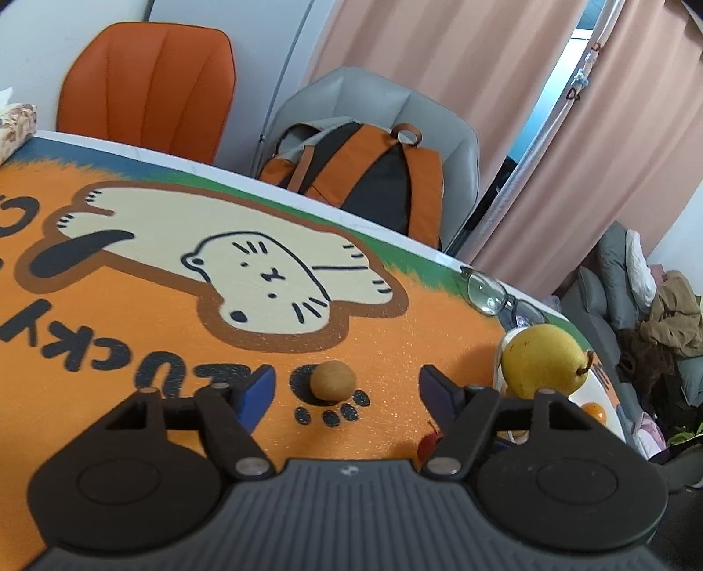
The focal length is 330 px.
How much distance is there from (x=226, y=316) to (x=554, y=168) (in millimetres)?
1634

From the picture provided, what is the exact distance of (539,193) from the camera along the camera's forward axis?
1.366 metres

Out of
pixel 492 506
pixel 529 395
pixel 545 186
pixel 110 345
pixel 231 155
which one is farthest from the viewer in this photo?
pixel 545 186

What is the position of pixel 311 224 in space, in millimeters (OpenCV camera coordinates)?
(-39, -72, 336)

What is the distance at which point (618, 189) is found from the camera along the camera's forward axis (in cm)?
131.5

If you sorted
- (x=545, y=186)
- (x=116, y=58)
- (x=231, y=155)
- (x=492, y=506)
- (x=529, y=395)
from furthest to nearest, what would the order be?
1. (x=545, y=186)
2. (x=231, y=155)
3. (x=116, y=58)
4. (x=529, y=395)
5. (x=492, y=506)

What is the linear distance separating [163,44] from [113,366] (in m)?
0.874

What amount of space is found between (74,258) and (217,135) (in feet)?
2.160

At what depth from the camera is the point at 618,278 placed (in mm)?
1486

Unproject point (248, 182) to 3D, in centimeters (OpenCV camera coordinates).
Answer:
(-11.5, -12.9, 35.3)

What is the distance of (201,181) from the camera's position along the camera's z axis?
31.7 centimetres

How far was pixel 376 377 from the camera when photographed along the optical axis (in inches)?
8.92

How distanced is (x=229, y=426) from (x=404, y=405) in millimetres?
165

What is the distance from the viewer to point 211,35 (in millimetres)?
596

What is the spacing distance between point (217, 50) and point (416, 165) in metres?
0.594

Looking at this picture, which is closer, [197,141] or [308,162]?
[308,162]

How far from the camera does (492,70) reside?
3.424ft

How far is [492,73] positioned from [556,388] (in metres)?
1.404

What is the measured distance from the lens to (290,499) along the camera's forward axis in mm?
50

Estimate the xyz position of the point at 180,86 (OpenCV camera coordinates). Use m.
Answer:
(-0.427, -0.526, 0.629)

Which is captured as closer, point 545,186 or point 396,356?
point 396,356

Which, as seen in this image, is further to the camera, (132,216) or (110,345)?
(132,216)

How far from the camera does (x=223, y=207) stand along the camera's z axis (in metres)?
0.298
